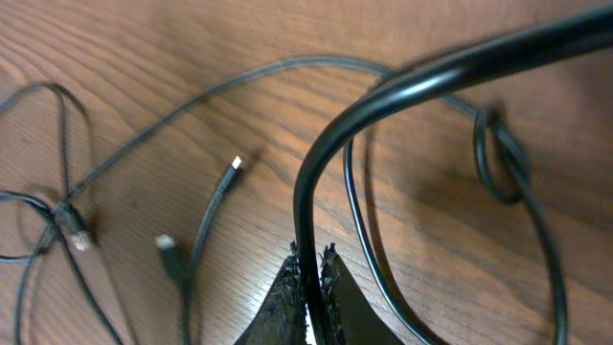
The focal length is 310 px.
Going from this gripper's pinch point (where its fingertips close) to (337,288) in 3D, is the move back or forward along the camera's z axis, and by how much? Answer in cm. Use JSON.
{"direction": "back", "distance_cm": 2.4}

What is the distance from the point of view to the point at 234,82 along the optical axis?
217 millimetres

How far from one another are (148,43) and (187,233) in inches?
6.36

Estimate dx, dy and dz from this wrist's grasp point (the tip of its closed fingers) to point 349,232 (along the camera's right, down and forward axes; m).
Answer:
(0.025, -0.001, 0.077)

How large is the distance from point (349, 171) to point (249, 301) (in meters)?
0.10

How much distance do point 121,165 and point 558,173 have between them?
0.28 meters

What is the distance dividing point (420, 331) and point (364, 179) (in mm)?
80

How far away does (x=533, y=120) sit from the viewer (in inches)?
5.93

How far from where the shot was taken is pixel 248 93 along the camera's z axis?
0.21m

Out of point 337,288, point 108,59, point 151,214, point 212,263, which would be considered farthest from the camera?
point 108,59

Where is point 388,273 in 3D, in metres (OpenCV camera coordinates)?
(0.044, 0.053, 0.161)

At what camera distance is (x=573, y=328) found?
132mm

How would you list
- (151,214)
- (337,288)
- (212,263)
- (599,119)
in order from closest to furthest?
(337,288), (599,119), (212,263), (151,214)

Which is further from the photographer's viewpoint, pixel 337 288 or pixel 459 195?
pixel 459 195

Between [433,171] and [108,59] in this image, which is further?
[108,59]

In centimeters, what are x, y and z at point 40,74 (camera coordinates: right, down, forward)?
(-25.4, -9.3, 29.7)

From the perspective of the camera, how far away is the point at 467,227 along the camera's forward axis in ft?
0.50

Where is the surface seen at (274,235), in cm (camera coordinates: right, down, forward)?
(-1.8, 3.8, 18.6)

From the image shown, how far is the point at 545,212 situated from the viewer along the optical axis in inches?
5.61

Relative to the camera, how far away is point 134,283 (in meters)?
0.22

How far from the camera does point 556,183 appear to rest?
14.3cm

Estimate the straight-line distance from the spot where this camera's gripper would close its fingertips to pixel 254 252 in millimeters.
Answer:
100

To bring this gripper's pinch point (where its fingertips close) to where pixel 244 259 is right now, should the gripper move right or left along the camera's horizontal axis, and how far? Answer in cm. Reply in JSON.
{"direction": "left", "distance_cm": 3.6}

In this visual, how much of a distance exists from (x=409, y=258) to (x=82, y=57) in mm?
319

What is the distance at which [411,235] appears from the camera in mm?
161

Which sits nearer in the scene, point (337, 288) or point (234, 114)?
point (337, 288)

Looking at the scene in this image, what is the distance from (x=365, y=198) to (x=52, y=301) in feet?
0.83
